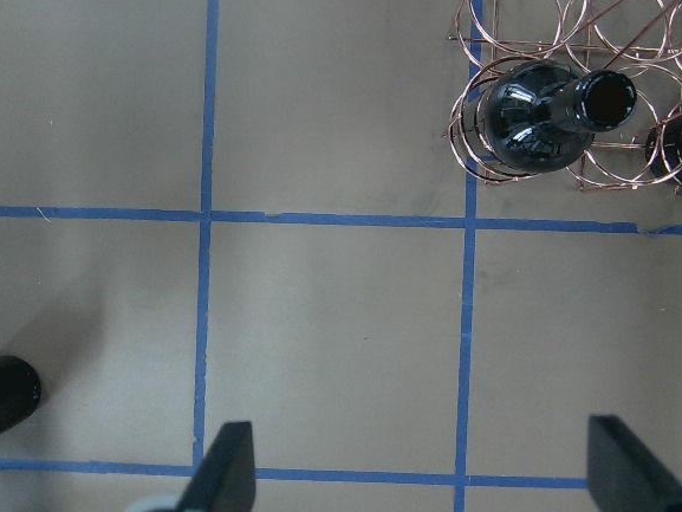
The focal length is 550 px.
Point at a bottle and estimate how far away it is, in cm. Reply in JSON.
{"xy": [540, 116], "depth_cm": 31.8}
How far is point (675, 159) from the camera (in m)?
0.443
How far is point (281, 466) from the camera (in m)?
0.515
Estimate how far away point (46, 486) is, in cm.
51.7
